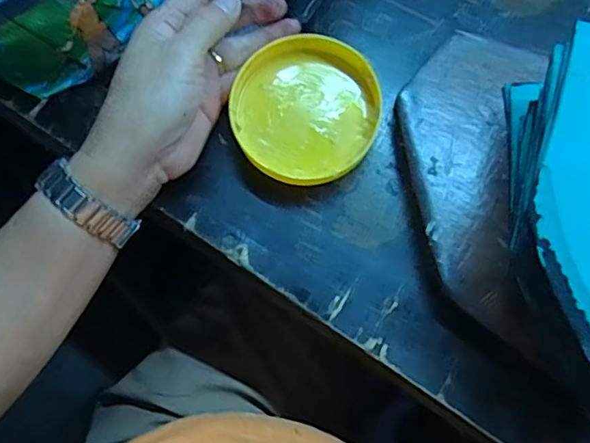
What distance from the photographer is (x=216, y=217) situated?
13.32 inches

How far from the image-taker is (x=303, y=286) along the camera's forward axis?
326 millimetres

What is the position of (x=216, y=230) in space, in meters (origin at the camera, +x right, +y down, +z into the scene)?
(-0.048, 0.006, 0.336)

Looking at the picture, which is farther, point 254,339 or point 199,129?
point 254,339

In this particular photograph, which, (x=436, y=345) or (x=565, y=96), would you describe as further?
(x=436, y=345)

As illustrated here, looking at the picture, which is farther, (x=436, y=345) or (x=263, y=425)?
(x=263, y=425)

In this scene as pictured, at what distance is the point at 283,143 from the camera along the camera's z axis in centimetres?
34.0

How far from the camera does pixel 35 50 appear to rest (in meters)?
0.341

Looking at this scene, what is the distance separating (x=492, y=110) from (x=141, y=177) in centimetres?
21.3

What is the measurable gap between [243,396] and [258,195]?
0.568 feet

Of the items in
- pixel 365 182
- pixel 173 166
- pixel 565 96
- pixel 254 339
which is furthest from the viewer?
pixel 254 339

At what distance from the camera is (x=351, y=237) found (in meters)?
0.335

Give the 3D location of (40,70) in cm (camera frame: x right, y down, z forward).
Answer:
(-16.6, -9.8, 35.6)

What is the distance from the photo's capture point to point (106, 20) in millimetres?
333

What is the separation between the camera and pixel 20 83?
367mm

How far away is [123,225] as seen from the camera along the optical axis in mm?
308

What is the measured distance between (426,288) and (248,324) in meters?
0.165

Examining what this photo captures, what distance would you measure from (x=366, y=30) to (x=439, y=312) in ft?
0.643

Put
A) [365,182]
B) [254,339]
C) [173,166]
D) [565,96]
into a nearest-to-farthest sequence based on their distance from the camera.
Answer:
1. [565,96]
2. [173,166]
3. [365,182]
4. [254,339]

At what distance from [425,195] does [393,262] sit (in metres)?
0.045

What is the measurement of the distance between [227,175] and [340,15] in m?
0.138

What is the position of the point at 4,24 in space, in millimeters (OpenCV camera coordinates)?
(-169, -114, 319)

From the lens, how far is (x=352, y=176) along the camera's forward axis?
34.5 centimetres
